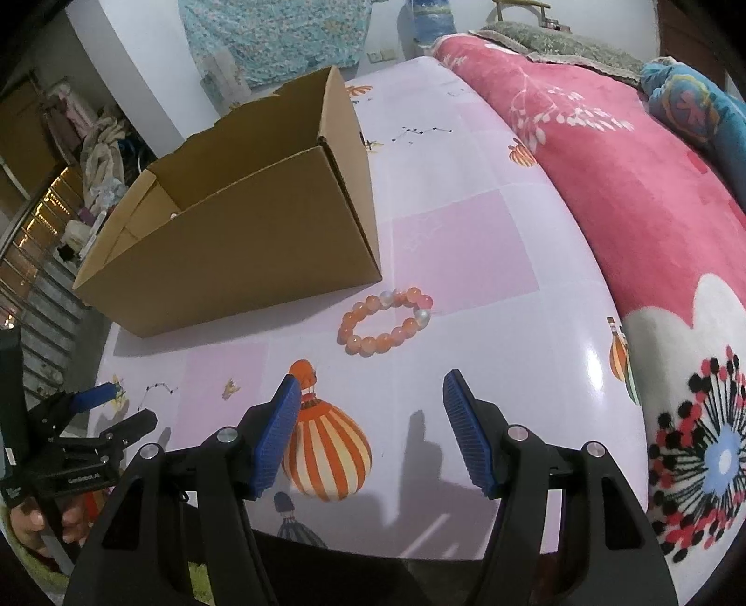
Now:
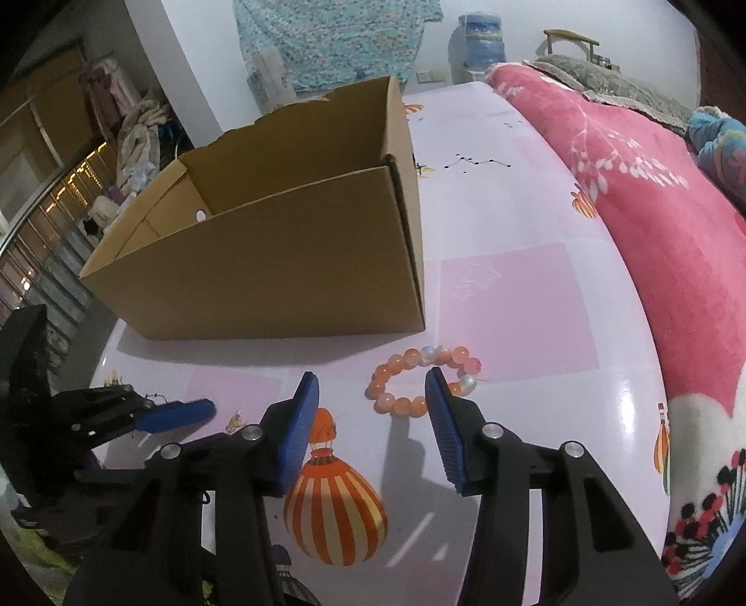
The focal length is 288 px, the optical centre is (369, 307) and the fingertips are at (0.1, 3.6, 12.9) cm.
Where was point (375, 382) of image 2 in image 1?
[343, 328]
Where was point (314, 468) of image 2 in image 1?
[301, 412]
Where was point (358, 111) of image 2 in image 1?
[304, 101]
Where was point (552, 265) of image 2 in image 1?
[490, 210]
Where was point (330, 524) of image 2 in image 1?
[322, 462]
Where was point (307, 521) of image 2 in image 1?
[302, 463]
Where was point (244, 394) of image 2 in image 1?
[235, 363]
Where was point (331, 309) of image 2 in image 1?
[298, 272]
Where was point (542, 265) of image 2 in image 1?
[481, 211]
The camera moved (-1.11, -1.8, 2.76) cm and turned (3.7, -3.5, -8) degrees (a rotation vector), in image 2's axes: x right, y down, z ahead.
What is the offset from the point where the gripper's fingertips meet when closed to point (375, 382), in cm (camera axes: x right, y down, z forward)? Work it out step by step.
In image 1: (343, 328)
Lens distortion: small
Corrected for the turn = (343, 328) rotated by (-3.7, 3.5, 8) degrees = (357, 344)
Disparity in y = 344 - 382 = -38 px
Pixels from centre = 344 - 307 = 37 px
Depth = (focal length * move down - pixels from centre * move ahead) / disparity = (288 * (-1.8) - 37 * 2.76) / (-38) = (-518.4 - 102.12) / (-38) = -620.52 / (-38) = 16.3 cm
Right of the camera = (x - centre x) * depth / focal length = (375 - 369) * 16.3 / 288 = 0.3 cm
Down from the camera = (y - centre y) * depth / focal length = (382 - 307) * 16.3 / 288 = 4.2 cm
From the fingertips = (right, down, depth) - fingertips = (0.3, 4.2, 16.3) - (0.1, 3.6, 12.9) = (0.2, 0.6, 3.4) cm
Between the fingers? no
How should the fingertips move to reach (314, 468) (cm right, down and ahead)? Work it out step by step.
In image 1: (301, 412)
Lens distortion: too large to triangulate
Depth: about 14.1 cm
Right of the camera: about -3.1 cm
Down from the camera: about 9.0 cm
From the fingertips = (right, down, depth) - fingertips = (-3.1, 9.0, 14.1) - (0.1, 3.6, 12.9) = (-3.2, 5.4, 1.2) cm
Between the fingers? no
